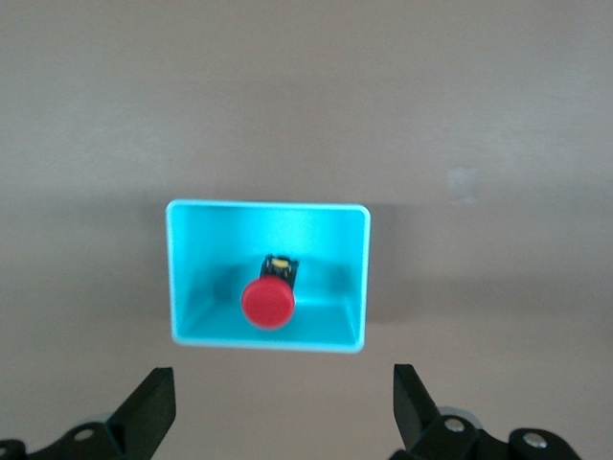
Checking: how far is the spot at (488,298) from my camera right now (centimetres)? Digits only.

33.2

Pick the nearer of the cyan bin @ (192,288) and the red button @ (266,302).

red button

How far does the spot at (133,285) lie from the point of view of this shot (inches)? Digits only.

13.6

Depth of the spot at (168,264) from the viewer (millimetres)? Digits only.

339

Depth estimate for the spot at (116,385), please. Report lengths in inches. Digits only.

14.3

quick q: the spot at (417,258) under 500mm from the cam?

yes

